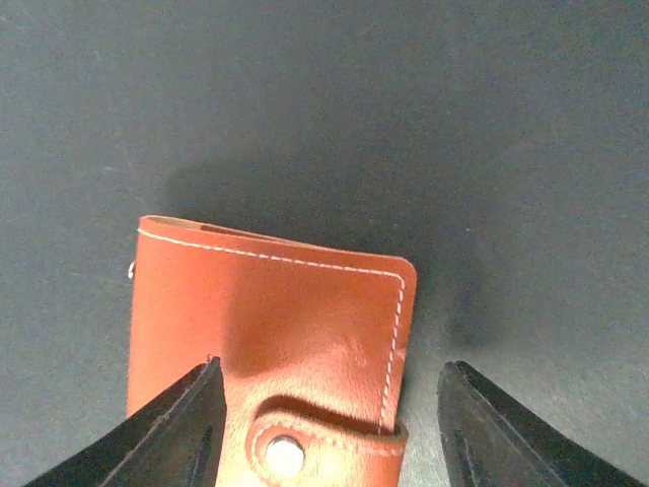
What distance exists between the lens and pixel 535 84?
97 millimetres

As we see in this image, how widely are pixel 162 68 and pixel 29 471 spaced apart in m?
0.158

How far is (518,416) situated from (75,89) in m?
0.151

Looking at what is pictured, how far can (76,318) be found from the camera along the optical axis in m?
0.138

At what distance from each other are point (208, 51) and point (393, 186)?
2.66 inches

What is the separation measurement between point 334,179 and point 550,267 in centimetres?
6.1

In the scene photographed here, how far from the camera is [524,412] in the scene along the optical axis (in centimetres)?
6.6

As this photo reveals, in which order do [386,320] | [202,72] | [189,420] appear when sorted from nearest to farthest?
1. [189,420]
2. [386,320]
3. [202,72]

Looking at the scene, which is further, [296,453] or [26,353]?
[26,353]

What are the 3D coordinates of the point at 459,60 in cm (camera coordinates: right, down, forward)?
(3.6, -4.7, 10.1)

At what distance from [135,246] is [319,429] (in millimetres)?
82

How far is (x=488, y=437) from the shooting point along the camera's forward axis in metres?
0.065

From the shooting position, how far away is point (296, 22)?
109 millimetres

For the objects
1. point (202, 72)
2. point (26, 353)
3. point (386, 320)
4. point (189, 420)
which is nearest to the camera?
point (189, 420)

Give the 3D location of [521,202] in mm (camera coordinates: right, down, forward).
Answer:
(52, -11, 101)

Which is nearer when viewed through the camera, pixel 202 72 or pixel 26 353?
pixel 202 72

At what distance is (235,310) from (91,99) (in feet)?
0.288

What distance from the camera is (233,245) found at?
0.096 meters

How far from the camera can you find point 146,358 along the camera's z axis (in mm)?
104

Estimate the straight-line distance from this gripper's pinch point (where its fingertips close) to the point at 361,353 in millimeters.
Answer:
11

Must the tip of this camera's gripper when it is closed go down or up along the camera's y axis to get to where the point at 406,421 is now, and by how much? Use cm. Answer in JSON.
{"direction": "down", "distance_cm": 1.8}

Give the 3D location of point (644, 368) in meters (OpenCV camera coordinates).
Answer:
(0.082, 0.031, 0.099)

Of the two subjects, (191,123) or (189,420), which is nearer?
(189,420)

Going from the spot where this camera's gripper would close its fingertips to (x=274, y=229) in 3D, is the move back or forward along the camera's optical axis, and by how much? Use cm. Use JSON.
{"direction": "forward", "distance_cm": 2.2}

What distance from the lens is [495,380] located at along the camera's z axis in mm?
108

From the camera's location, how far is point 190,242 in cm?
9.8

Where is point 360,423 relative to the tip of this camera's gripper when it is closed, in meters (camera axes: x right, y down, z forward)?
(0.007, 0.010, 0.000)
